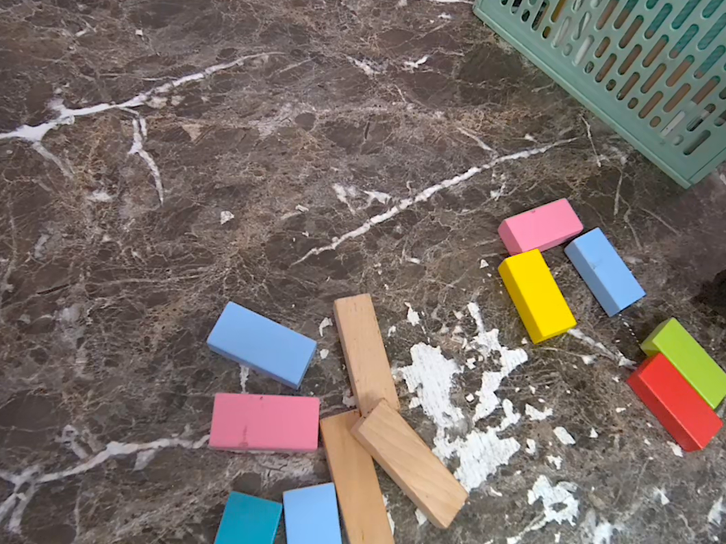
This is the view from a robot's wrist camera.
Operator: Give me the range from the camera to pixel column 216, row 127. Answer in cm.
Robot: 36.7 centimetres from the camera.
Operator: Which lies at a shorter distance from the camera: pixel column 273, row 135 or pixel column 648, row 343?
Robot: That's pixel column 648, row 343.
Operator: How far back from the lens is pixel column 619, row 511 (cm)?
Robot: Close to 27.5 centimetres.
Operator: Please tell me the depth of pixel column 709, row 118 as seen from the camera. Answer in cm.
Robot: Roughly 36.5 centimetres from the viewpoint.
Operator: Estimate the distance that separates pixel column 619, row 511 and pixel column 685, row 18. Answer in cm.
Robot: Just about 33.5 centimetres.
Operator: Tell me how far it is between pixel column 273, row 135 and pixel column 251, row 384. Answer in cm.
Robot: 18.4 centimetres or so.
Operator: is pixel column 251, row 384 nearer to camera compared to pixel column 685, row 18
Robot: yes
